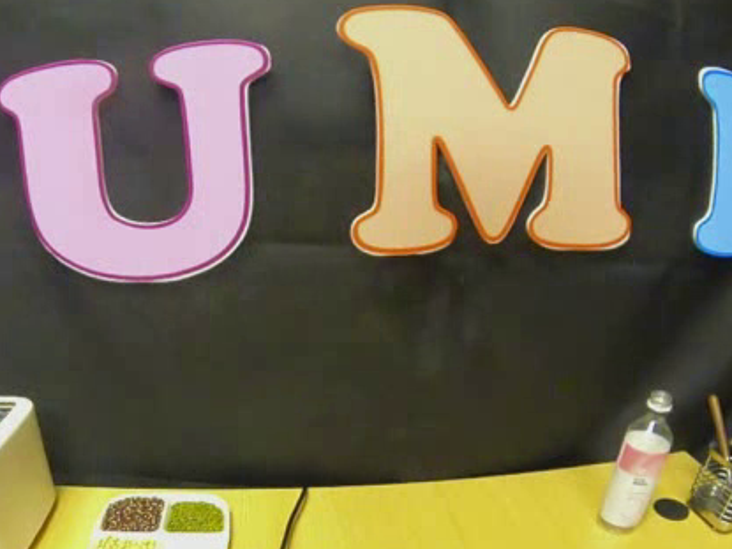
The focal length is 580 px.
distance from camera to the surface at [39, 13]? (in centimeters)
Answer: 51.3cm from the camera.
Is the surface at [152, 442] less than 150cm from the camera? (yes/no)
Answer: Yes.
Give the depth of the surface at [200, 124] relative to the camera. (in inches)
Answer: Roughly 22.0in.
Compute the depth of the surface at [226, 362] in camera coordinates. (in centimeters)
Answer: The surface at [226, 362] sits about 62.0cm away.
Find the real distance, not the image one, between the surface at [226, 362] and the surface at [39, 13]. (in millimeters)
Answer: Close to 526mm.
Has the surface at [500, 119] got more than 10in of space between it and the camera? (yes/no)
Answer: Yes.
